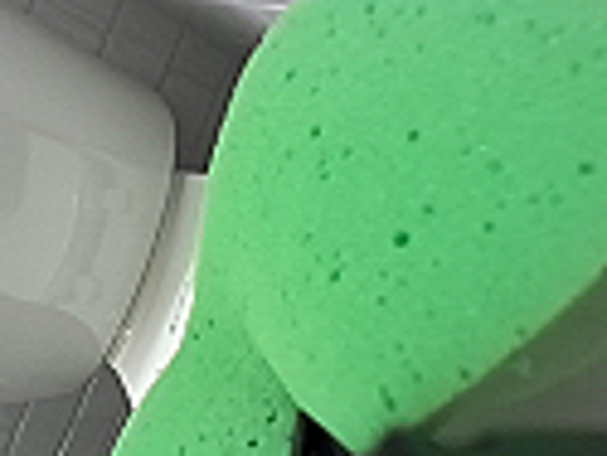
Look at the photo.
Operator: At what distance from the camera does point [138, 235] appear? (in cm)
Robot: About 36.4 cm.
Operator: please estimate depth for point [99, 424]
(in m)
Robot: About 0.697 m.
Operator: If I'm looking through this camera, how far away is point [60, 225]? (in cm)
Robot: About 31.6 cm.
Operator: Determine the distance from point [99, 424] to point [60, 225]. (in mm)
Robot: About 536 mm.
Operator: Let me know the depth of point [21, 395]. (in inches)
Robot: About 14.8 in.
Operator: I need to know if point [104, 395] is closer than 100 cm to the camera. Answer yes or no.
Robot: Yes.
